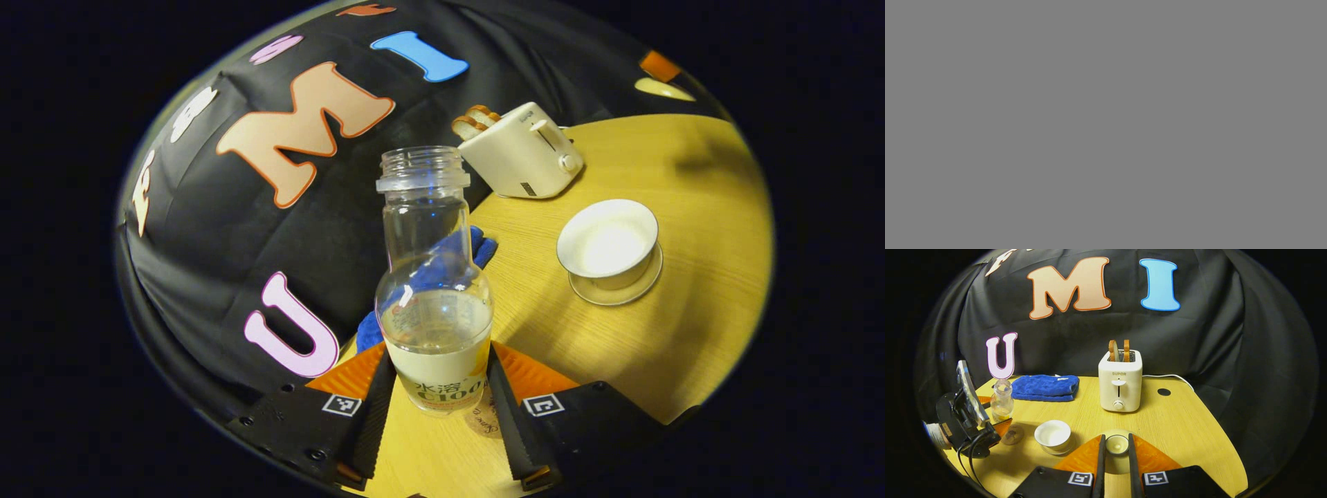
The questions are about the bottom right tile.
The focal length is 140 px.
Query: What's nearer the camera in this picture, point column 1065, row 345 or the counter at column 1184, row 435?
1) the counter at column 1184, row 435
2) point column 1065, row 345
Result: 1)
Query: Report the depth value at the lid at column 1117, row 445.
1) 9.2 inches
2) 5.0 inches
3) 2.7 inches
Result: 2)
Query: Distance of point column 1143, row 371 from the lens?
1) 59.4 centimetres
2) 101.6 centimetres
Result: 1)
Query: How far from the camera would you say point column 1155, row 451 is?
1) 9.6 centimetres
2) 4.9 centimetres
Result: 1)
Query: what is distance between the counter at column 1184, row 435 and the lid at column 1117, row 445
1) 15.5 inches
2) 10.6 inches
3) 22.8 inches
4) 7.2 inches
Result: 2)
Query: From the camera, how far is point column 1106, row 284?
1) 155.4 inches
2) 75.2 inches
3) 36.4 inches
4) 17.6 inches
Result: 4)
